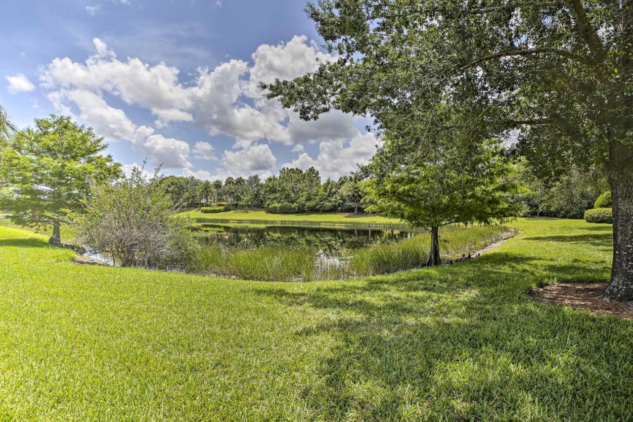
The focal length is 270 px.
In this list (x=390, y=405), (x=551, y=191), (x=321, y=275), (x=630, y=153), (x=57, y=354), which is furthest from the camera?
(x=551, y=191)

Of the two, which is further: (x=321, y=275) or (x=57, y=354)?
(x=321, y=275)

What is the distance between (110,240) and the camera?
11.6m

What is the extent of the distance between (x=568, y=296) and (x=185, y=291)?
940 centimetres

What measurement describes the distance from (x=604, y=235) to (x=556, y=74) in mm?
17000

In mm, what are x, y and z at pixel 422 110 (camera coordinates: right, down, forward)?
(2517, -2394, 6340)

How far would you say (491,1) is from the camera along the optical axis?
561 centimetres

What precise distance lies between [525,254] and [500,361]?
10.8 m

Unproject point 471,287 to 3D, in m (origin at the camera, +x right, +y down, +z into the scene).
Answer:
(4.18, 2.05, 7.21)

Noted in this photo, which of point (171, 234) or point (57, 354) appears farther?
point (171, 234)

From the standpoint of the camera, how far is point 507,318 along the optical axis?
15.8ft

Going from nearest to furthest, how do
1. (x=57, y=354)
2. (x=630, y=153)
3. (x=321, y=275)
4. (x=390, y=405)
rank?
(x=390, y=405) → (x=57, y=354) → (x=630, y=153) → (x=321, y=275)

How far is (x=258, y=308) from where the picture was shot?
602 cm

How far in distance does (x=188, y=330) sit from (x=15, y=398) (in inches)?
81.5

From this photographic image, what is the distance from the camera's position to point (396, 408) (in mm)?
2746

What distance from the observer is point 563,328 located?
423cm

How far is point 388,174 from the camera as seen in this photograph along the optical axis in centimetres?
898

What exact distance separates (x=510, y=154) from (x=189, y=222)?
15353 mm

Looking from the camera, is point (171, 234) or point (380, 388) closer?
point (380, 388)

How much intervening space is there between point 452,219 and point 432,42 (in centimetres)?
898

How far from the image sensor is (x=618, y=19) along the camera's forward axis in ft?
16.9

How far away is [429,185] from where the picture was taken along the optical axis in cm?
1015

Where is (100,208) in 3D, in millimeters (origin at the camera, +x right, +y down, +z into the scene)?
(-9506, -109, 11766)
